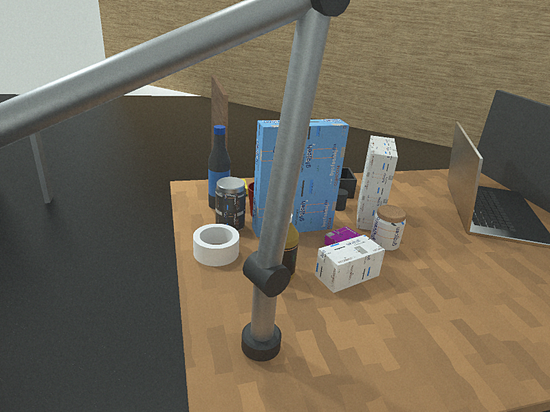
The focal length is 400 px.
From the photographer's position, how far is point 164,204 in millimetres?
2634

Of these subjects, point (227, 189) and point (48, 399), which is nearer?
point (227, 189)

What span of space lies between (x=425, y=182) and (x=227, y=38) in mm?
1126

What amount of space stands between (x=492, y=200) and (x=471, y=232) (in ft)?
0.854

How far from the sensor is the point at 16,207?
8.099 ft

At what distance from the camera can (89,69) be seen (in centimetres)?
41.5

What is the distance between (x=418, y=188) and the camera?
134.3 cm

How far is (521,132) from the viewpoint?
1.331 m

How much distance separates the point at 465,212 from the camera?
1118 millimetres

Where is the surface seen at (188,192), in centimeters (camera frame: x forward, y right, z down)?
(119.5, -26.1, -4.0)

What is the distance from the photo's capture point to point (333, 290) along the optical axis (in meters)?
0.838

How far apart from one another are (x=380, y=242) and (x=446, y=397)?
409 millimetres

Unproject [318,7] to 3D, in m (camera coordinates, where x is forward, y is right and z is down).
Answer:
(0.444, 0.049, -0.221)

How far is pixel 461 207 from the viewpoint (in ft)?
3.809

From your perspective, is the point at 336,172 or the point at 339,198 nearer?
the point at 336,172

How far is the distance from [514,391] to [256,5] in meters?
0.705

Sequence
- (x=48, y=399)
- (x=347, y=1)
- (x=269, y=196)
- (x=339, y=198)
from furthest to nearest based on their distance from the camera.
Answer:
(x=48, y=399)
(x=339, y=198)
(x=269, y=196)
(x=347, y=1)
